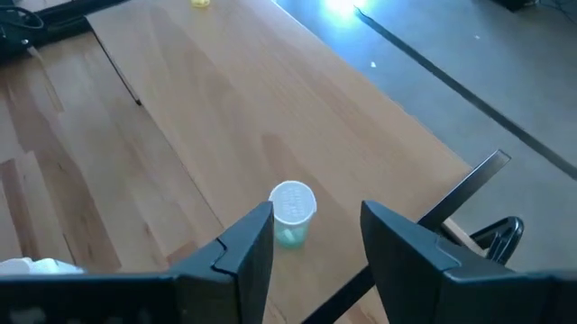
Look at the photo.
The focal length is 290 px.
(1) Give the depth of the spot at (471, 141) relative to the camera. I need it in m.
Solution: about 1.447 metres
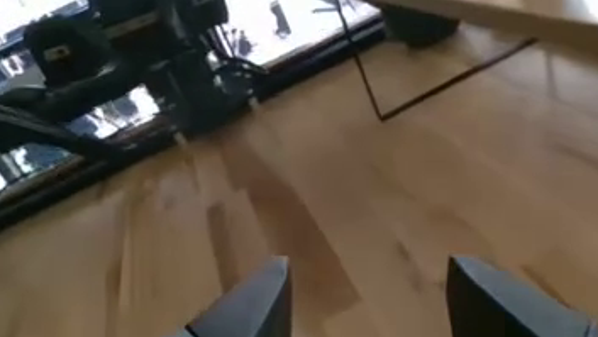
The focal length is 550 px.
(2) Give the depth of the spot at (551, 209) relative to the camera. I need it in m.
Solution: about 0.345 metres
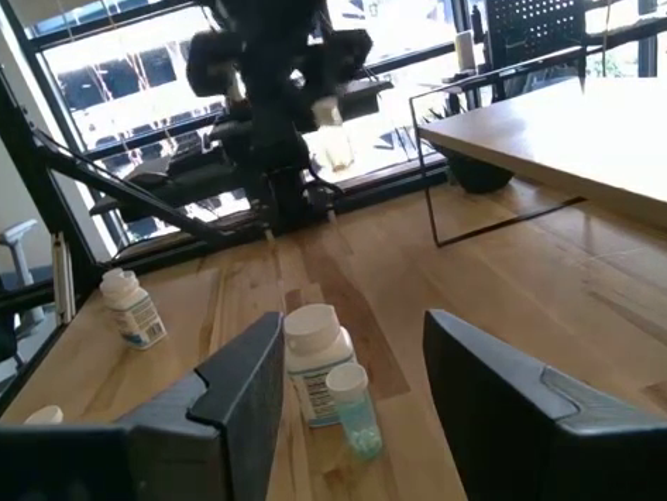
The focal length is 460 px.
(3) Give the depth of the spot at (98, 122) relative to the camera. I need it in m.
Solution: about 3.175 metres
